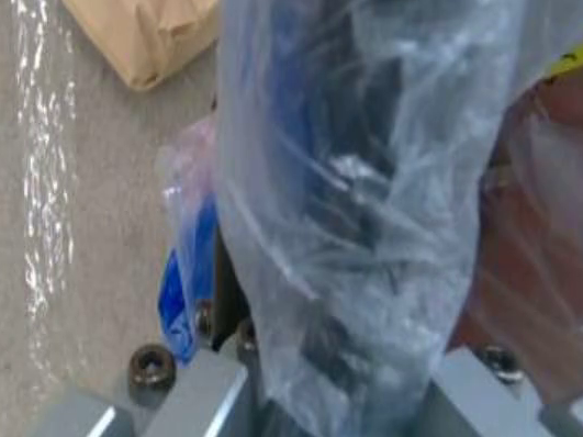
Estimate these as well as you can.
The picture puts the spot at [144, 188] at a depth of 40.6 centimeters.
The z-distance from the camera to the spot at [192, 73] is 41.2 centimeters.
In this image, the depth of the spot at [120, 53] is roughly 37.7 centimeters.
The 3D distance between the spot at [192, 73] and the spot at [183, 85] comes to 1.0 centimeters.
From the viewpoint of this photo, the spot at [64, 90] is 38.5 centimeters away.
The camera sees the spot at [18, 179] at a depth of 37.8 centimeters.
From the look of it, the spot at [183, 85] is 41.1 centimeters from the camera.
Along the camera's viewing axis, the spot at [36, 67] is 37.9 centimeters out.
